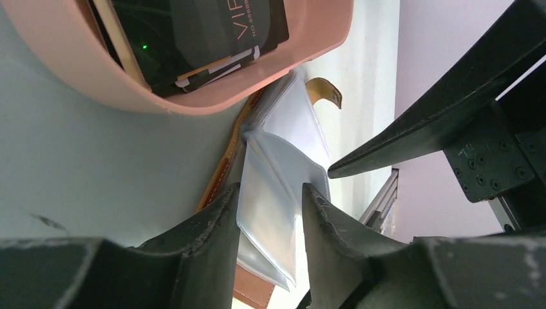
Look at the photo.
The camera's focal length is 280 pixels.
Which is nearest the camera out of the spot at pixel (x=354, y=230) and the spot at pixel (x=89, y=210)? The nearer one is the spot at pixel (x=354, y=230).
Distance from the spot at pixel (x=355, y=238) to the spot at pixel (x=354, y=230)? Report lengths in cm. Around 0.9 centimetres, point to point.
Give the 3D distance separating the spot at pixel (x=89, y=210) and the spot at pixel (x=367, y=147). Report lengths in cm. Around 13.4 centimetres, point to point.
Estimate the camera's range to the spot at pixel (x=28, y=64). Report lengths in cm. Its depth is about 8.5 centimetres.
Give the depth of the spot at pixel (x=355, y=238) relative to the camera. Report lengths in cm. Depth: 7.4 centimetres.
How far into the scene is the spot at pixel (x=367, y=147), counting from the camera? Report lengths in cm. 15.5 centimetres.
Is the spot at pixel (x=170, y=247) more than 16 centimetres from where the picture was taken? No
